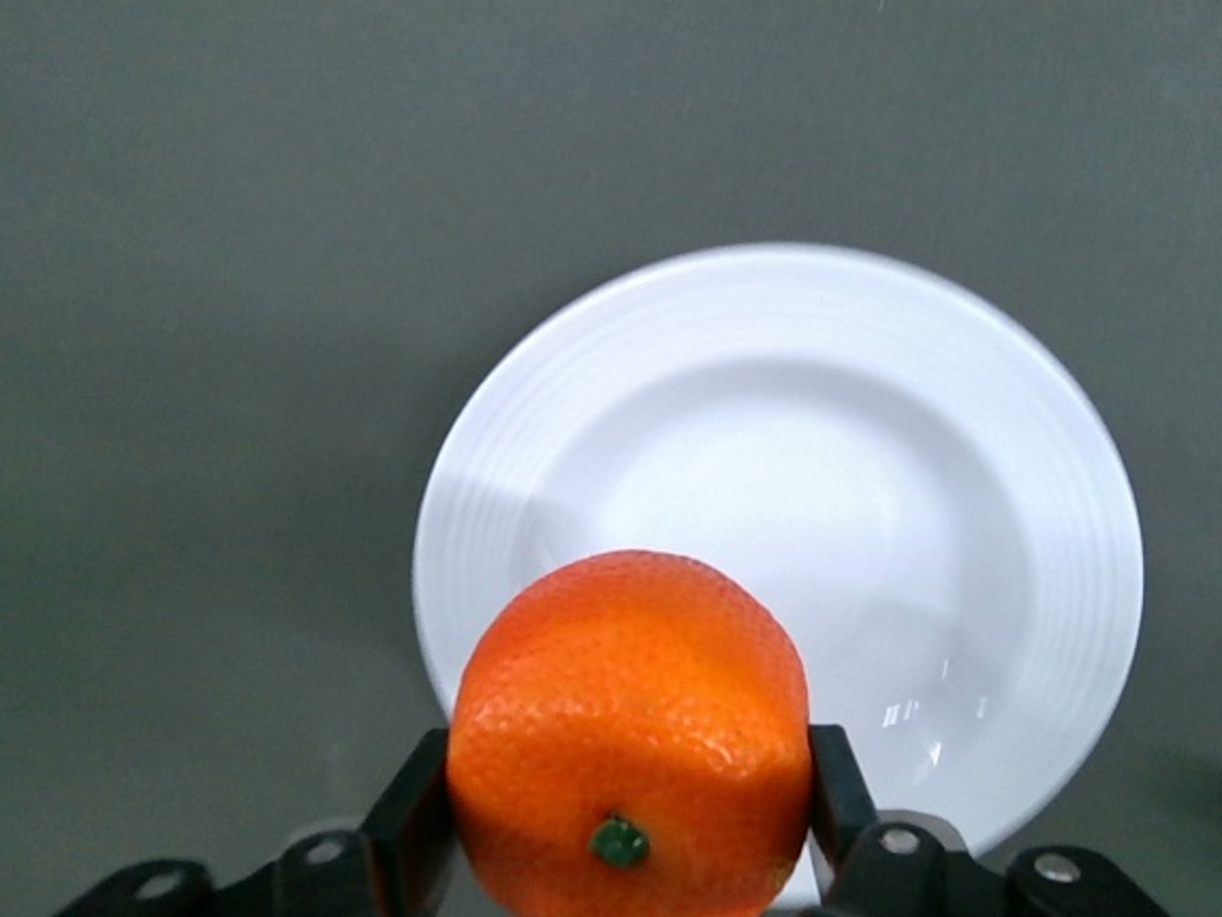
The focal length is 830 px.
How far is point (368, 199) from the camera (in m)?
0.255
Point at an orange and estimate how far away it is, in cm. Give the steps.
Location: (633, 757)
Opposite edges: (447, 774), (808, 744)
Size in the image = √((808 - 447)² + (774 - 744)²) = 362 px
True size ≈ 6.0 cm
Distance from the camera = focal length · true size / size in the image = 830 · 6.0 / 362 = 13.8 cm
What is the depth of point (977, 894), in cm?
10.8
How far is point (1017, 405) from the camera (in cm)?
23.0
